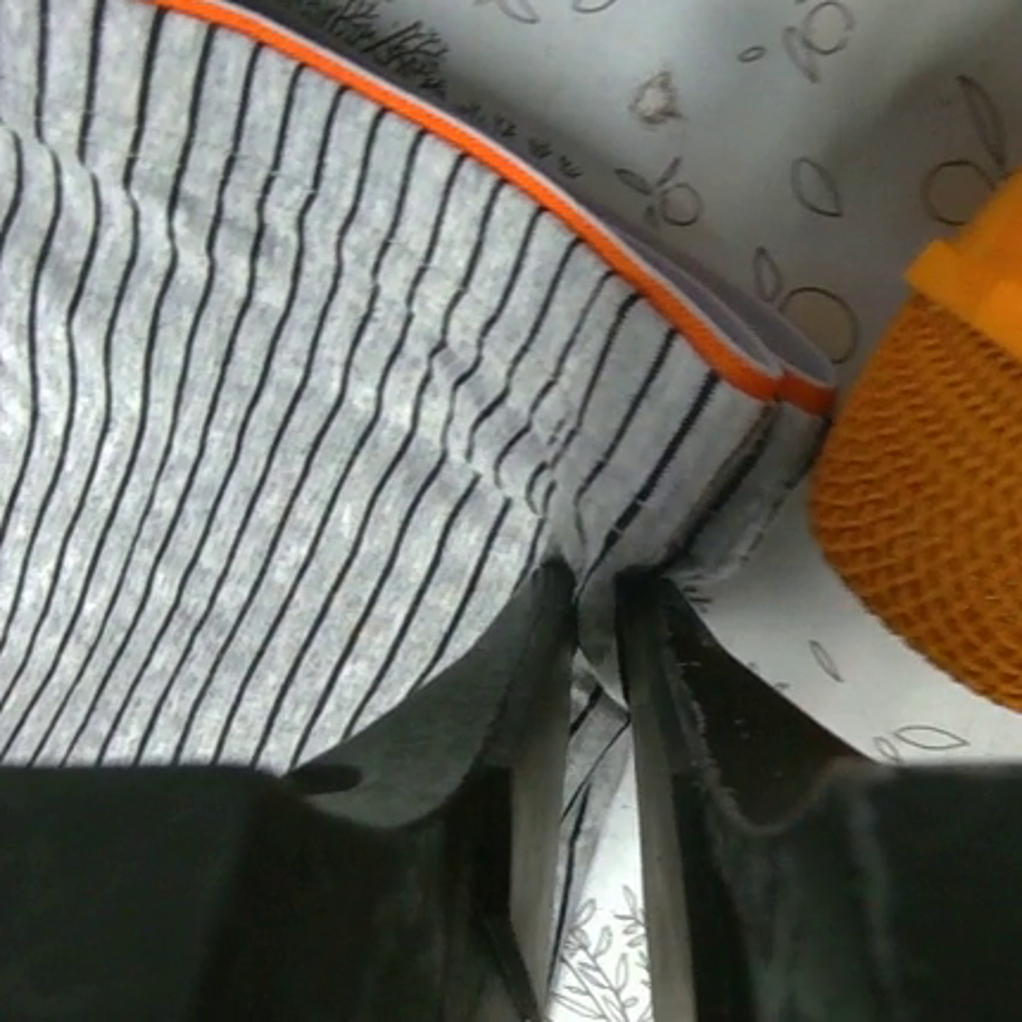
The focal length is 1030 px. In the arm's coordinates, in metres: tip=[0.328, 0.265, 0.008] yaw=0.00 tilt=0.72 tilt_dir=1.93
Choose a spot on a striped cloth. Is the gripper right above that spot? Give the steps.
Striped cloth: at (248, 374)
Where the gripper would land: (598, 589)
Offset right in the picture ~ -0.056 m
Offset up in the picture ~ 0.030 m
Picture right, in the arm's axes = (cos(yaw), sin(yaw)) = (cos(0.00), sin(0.00)) = (1.000, 0.000)
Picture up, in the arm's axes = (-sin(yaw), cos(yaw)) = (0.000, 1.000)
Move = offset right * picture right + offset up * picture up = -0.056 * (1.000, 0.000) + 0.030 * (0.000, 1.000) = (-0.056, 0.030) m
New position = tip + move = (0.328, 0.265) + (-0.056, 0.030) = (0.272, 0.295) m
Length of the move = sqrt((-0.056)**2 + 0.030**2) = 0.064 m
Lined up (within 0.02 m)? 0.064 >= 0.02, so no
